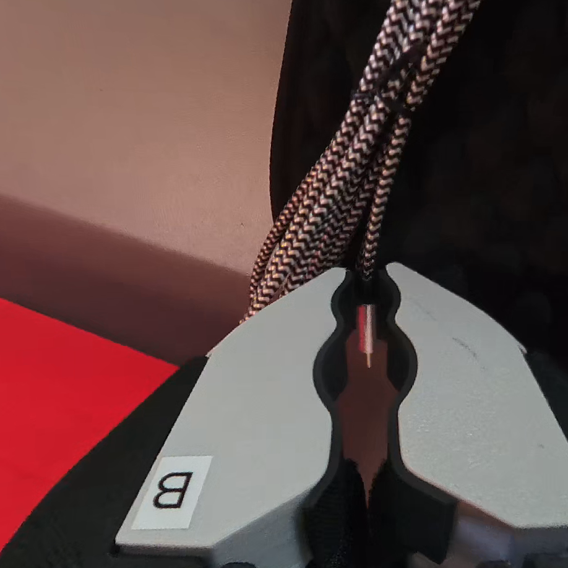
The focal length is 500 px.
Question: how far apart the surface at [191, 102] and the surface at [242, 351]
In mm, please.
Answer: 107 millimeters.

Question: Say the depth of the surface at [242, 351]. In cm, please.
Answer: 9.9 centimeters.

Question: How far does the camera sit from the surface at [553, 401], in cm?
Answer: 7.6 centimeters.

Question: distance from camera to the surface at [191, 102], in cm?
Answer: 17.5 centimeters.

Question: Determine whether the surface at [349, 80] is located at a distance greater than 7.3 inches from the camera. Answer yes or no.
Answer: No.

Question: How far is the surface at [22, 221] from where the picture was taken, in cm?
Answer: 22.3 centimeters.

